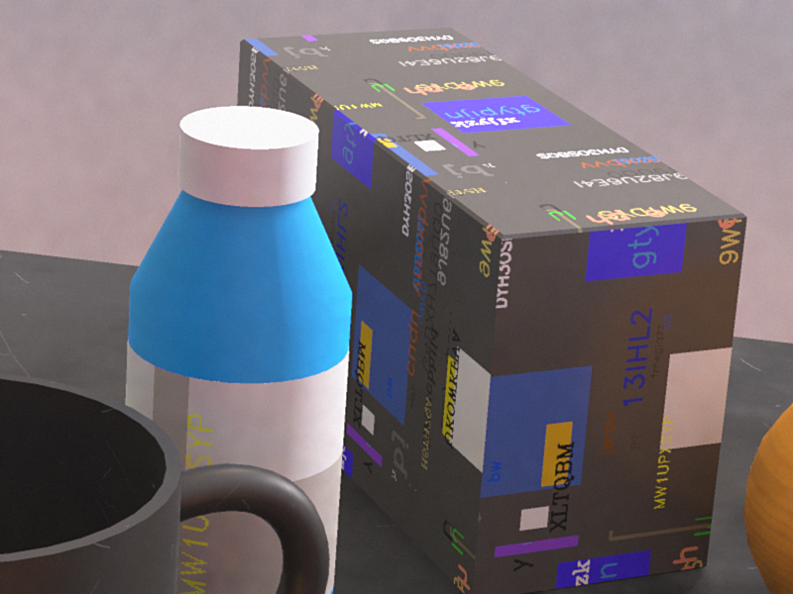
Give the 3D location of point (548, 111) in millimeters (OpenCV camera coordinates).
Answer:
(40, -49, 740)

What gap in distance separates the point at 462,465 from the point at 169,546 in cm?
13.9

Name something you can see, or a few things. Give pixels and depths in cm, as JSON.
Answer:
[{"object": "bottle", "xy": [244, 335], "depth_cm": 60.4}]

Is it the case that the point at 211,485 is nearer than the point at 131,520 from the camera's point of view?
No

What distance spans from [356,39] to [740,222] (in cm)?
16.1

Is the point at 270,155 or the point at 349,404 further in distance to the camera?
the point at 349,404

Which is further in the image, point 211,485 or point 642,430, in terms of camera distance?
point 642,430

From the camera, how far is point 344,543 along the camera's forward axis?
0.706 meters

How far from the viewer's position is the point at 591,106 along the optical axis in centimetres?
100.9

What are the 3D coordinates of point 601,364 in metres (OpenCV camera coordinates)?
(0.048, 0.016, 0.670)

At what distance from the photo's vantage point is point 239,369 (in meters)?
0.607

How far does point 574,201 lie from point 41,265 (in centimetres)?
25.3

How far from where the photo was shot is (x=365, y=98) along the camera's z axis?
0.740 meters

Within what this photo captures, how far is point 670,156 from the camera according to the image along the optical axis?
101.1cm

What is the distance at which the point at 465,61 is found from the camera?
30.64 inches

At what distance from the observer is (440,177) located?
0.683 metres

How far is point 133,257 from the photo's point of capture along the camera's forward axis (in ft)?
3.468

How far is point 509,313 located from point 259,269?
0.244ft
